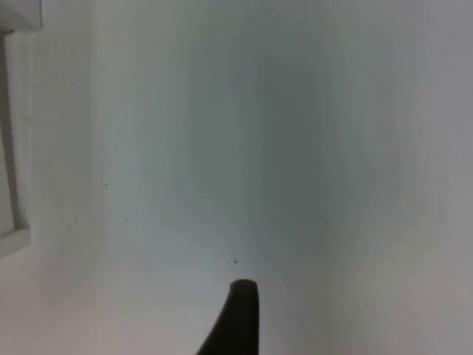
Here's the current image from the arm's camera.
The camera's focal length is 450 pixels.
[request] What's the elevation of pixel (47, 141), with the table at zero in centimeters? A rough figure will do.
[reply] 0 cm
